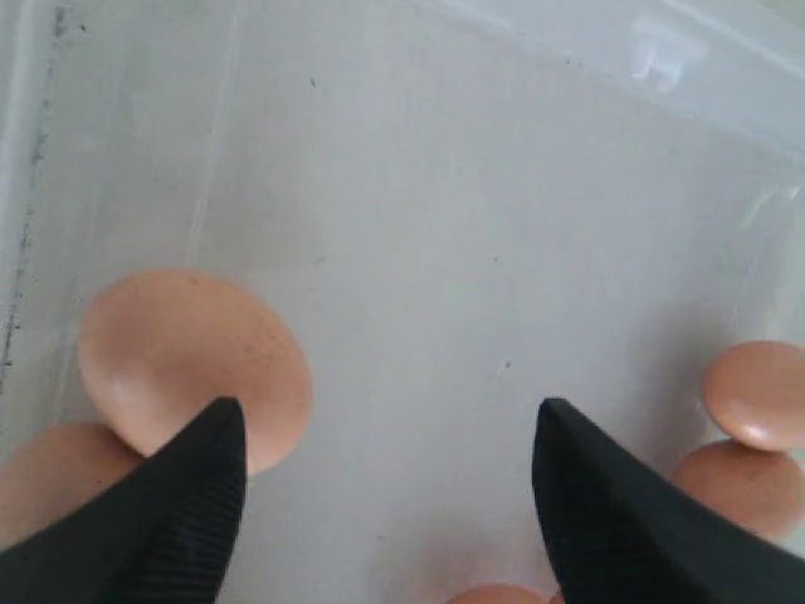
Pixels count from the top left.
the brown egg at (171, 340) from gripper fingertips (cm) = 5.2
